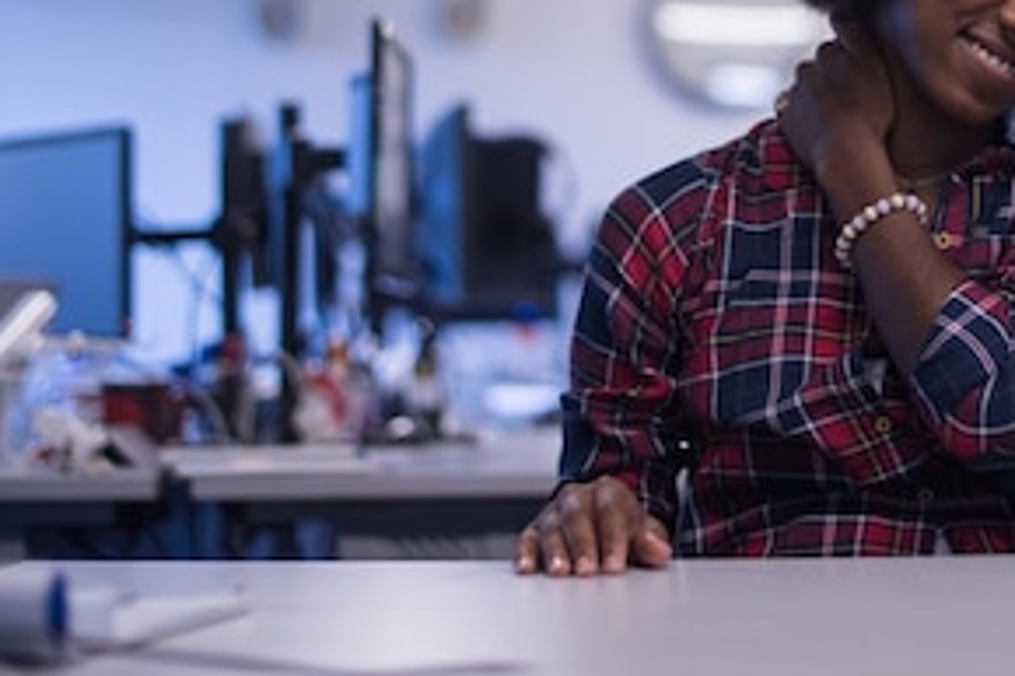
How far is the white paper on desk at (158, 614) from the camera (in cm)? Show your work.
Opposite edges: (68, 611), (246, 611)
Real size ~ 8.5 cm
Size in the image = 246 - 68 = 178 px
Focal length ~ 2720 px
Depth = focal length * real size / size in the image = 2720 * 8.5 / 178 = 129.9 cm
